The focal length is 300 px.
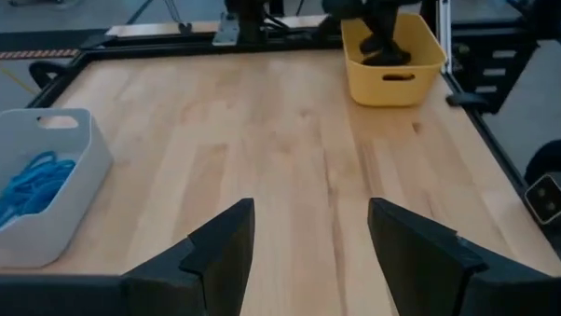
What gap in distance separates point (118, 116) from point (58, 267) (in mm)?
271

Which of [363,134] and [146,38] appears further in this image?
[146,38]

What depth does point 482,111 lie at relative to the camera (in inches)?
19.14

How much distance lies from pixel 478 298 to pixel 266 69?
58.5 cm

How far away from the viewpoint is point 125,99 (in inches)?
21.99

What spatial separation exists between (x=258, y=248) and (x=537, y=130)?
1837 mm

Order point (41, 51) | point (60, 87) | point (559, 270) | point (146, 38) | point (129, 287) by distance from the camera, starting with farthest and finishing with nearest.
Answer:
point (41, 51) > point (146, 38) > point (60, 87) > point (559, 270) > point (129, 287)

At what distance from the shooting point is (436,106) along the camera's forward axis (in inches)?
19.25

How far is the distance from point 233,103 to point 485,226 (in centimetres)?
40.8

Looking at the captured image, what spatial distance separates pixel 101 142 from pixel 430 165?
44.9 cm

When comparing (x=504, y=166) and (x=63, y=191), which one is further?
(x=504, y=166)

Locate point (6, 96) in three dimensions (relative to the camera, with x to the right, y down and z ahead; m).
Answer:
(-1.942, -0.435, 2.146)

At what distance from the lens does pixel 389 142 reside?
439 millimetres

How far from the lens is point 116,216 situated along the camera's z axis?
1.238ft

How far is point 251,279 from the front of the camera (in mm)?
311

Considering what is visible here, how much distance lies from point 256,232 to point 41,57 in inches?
121.01

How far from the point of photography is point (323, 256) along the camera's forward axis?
323mm

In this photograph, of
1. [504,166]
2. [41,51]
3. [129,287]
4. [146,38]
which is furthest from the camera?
[41,51]

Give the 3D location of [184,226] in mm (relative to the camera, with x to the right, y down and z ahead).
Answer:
(-116, 83, 361)

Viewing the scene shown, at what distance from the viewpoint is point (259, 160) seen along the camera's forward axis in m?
0.430

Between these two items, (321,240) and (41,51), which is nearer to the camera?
(321,240)

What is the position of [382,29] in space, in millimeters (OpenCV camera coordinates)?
(171, -215, 505)

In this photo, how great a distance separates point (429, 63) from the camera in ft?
1.631
